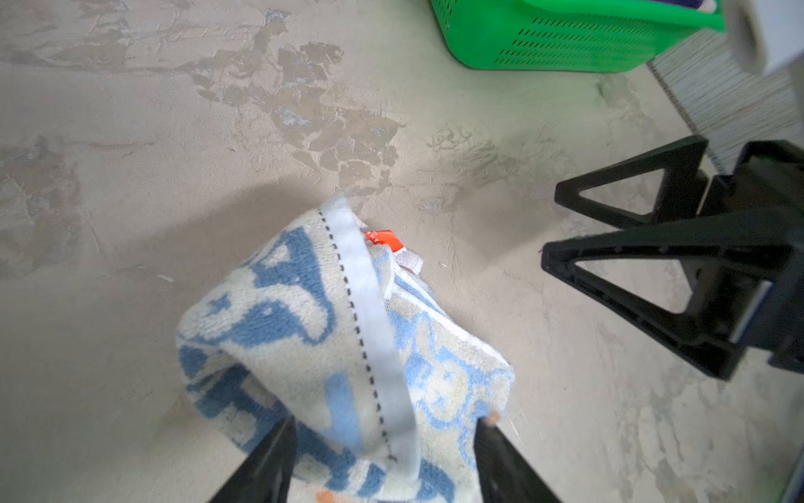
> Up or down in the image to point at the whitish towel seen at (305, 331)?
up
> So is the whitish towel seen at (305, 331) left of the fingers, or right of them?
left
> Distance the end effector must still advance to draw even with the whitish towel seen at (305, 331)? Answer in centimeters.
2.0 centimeters
